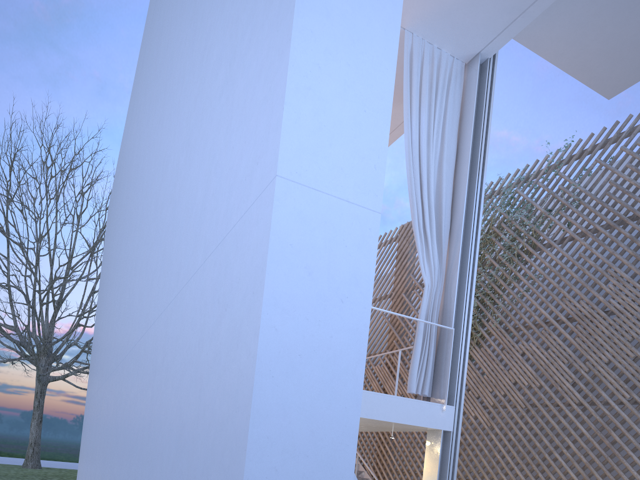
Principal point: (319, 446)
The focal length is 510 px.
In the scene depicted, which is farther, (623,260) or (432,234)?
(623,260)

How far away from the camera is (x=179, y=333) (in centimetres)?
138

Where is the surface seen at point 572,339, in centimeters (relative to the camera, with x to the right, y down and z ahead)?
(224, -95, 456)

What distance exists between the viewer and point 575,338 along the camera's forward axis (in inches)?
181

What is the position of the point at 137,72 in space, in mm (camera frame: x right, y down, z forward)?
(-1576, -3239, 4447)

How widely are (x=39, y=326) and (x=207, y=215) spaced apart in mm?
12474

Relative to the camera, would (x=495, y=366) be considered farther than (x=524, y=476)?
Yes

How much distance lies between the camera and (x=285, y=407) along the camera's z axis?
0.80 metres

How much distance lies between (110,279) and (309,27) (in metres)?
4.57

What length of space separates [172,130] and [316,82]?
1397 millimetres

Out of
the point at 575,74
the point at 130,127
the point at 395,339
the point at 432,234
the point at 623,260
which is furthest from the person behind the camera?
the point at 395,339

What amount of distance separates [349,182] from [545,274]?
184 inches

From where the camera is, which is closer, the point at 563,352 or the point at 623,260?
the point at 623,260

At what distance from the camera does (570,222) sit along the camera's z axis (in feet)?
15.6

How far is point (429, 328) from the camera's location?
11.1 feet

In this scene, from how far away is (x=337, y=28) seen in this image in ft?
2.70

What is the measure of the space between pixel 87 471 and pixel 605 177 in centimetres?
645

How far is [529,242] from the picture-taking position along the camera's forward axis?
198 inches

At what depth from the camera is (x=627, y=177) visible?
429 centimetres

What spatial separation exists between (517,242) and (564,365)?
157 cm

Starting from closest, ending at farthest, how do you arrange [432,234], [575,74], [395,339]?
[432,234] < [575,74] < [395,339]

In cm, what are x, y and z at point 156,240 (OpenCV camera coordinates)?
(-64, -81, 203)

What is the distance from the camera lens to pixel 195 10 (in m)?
1.74
